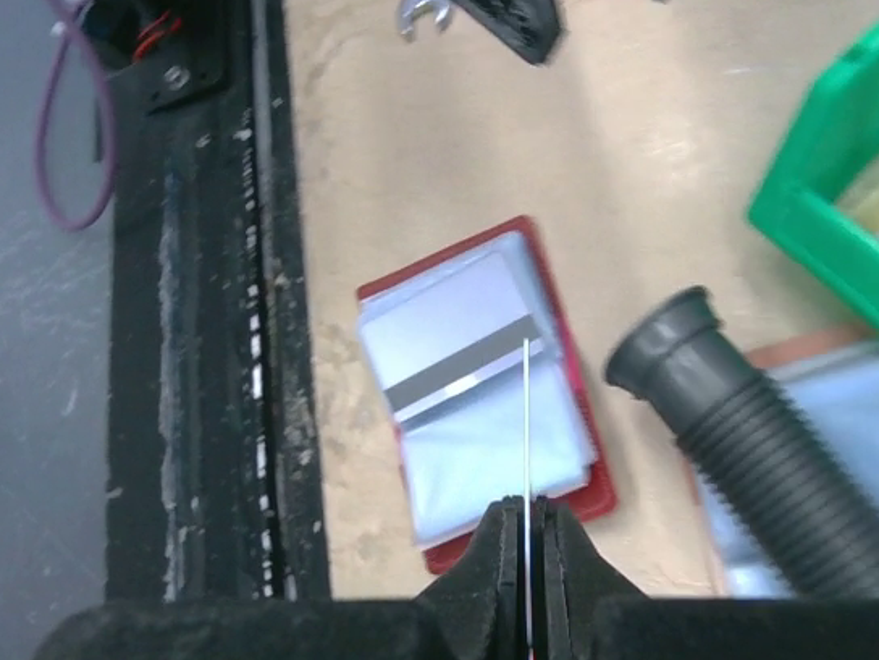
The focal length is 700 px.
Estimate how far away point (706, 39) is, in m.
0.360
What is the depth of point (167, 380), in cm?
42.4
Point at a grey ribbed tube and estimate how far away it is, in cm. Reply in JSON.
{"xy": [836, 547], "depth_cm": 23.1}
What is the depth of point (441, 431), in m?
0.346
